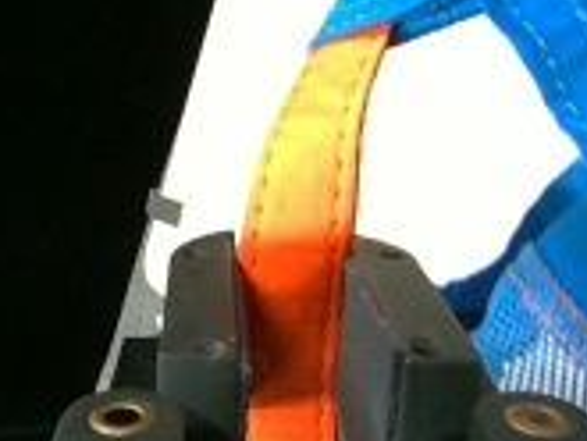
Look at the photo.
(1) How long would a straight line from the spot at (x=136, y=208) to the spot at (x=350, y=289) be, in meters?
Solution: ~1.387 m
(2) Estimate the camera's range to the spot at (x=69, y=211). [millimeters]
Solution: ~1365 mm
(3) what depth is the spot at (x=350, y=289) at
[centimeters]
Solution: ~10.0 cm
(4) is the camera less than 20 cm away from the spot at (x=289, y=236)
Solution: yes
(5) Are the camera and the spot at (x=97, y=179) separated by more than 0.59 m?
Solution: yes
